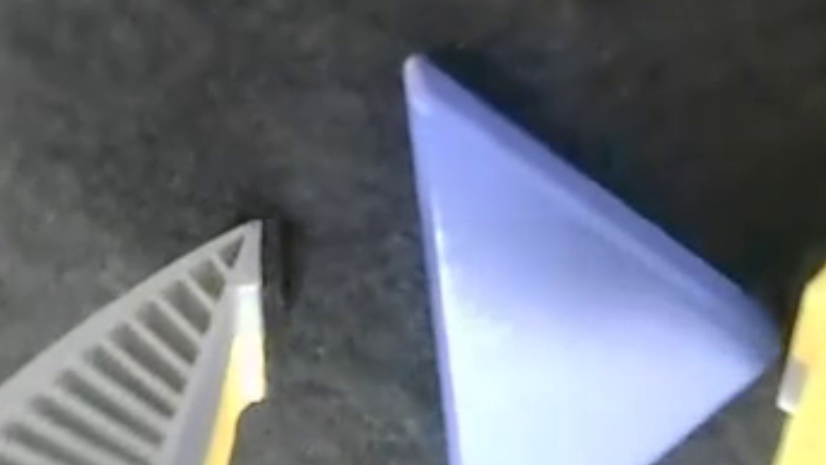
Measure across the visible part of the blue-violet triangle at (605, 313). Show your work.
True span: about 3.3 cm
Endpoints: (434, 333), (752, 296)
Apparent span = sqrt((752 - 434)^2 + (333 - 296)^2) = 320 px
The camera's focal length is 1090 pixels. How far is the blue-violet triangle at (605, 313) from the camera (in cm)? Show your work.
Depth = focal length * true span / apparent span = 1090 * 3.3 / 320 = 11.2 cm
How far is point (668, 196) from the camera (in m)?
0.11
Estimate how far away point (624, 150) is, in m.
0.11
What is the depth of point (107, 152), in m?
0.11
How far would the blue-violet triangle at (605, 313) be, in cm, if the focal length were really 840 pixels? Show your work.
Depth = focal length * true span / apparent span = 840 * 3.3 / 320 = 8.7 cm
